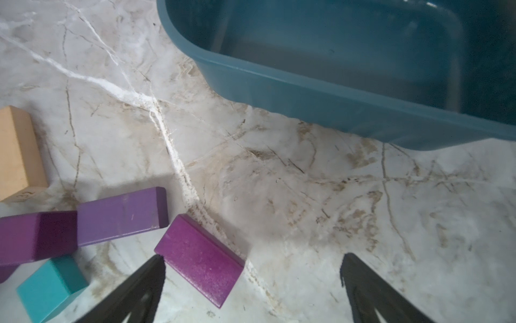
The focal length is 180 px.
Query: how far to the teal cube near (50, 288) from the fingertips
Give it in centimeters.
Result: 15.2
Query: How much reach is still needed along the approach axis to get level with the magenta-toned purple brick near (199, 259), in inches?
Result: 0.9
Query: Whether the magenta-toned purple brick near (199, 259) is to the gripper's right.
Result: No.
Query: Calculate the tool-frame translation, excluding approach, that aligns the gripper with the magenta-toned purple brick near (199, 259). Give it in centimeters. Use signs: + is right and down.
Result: [-4.0, 2.9]
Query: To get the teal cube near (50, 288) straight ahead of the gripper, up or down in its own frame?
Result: down
